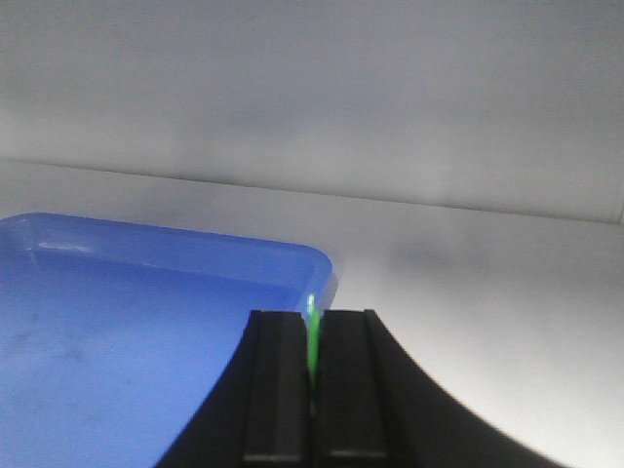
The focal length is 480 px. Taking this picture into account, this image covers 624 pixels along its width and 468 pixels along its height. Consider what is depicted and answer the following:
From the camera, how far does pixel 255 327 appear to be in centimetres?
10.3

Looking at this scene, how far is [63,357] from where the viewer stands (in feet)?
1.080

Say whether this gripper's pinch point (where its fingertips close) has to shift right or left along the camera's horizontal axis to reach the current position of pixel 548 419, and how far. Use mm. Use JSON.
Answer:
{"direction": "right", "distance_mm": 138}

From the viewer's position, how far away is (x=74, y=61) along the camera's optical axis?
2.015ft

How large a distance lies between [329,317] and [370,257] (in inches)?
13.37

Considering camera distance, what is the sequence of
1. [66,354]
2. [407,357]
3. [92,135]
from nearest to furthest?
[407,357]
[66,354]
[92,135]

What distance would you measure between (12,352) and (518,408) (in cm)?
33.3

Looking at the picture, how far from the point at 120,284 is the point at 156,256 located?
0.130ft

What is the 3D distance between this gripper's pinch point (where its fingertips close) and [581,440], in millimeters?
231

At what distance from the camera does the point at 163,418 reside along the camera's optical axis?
0.281 metres

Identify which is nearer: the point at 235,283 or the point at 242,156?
the point at 235,283

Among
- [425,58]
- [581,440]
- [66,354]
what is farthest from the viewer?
[425,58]

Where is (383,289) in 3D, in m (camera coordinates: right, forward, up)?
(0.060, 0.400, -0.059)

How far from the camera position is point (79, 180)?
64.0cm

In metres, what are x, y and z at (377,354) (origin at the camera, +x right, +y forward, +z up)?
(0.013, 0.095, -0.027)

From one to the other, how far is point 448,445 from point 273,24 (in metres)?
0.515

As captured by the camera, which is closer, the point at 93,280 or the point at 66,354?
the point at 66,354

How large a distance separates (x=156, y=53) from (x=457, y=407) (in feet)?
1.918

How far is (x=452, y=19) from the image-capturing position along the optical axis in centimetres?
46.9

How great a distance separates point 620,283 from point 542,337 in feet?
0.381

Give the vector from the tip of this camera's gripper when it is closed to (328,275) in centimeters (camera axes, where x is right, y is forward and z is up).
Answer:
(1.2, 24.1, -1.3)

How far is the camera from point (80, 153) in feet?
2.217

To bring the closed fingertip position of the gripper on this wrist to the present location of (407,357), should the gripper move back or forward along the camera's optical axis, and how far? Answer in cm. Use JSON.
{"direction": "back", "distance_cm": 2.5}

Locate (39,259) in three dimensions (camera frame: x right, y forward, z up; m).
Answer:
(-0.250, 0.447, -0.038)

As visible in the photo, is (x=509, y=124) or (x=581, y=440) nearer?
(x=581, y=440)

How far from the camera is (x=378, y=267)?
429 millimetres

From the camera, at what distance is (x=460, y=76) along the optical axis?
19.28 inches
